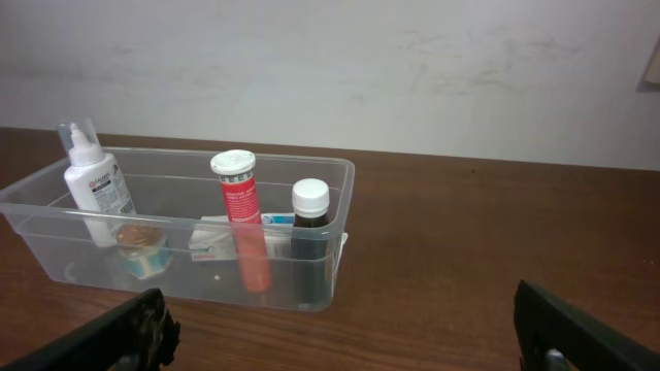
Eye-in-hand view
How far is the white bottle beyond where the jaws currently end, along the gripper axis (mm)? 247 millimetres
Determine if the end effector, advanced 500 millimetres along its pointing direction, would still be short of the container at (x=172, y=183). no
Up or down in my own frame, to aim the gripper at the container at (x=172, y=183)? down
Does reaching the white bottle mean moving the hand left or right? left
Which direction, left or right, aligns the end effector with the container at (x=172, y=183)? left
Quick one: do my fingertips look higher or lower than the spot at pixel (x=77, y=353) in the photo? higher
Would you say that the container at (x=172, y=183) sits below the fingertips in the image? no
